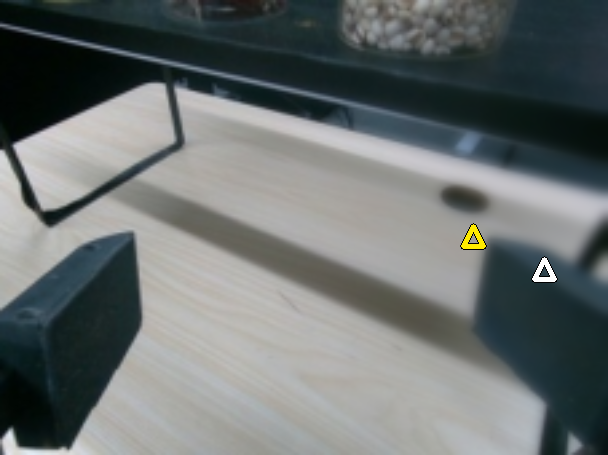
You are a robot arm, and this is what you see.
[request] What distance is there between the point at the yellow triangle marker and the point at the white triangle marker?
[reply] 13.9 inches.
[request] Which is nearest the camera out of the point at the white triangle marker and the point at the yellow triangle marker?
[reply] The point at the white triangle marker.
